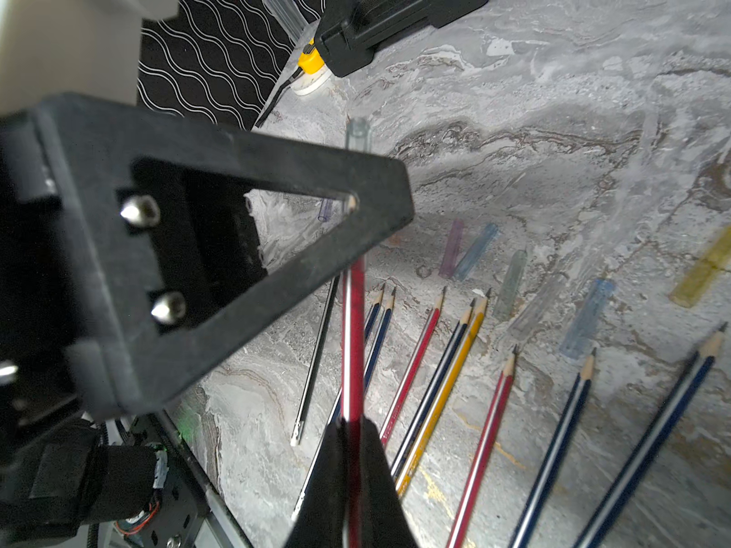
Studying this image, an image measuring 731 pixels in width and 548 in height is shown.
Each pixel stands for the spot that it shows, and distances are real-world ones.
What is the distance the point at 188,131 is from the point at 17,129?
0.029m

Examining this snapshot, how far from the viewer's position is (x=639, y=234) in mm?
191

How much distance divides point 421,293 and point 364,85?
325mm

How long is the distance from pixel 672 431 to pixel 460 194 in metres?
0.193

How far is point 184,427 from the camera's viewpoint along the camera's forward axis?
0.363m

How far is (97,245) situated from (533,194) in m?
0.259

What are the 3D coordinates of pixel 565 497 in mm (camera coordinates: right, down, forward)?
(104, 109, 165)

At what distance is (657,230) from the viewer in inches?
7.35

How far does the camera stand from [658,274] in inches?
7.04

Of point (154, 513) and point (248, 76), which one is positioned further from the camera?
point (248, 76)

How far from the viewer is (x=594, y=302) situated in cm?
18.9

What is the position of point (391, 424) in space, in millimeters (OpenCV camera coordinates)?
(18, 102, 226)

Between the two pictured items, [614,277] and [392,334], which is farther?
[392,334]

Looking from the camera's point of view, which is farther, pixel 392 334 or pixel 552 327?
pixel 392 334

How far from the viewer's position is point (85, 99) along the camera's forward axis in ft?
0.192

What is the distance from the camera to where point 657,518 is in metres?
0.146

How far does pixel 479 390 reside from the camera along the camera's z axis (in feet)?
0.676
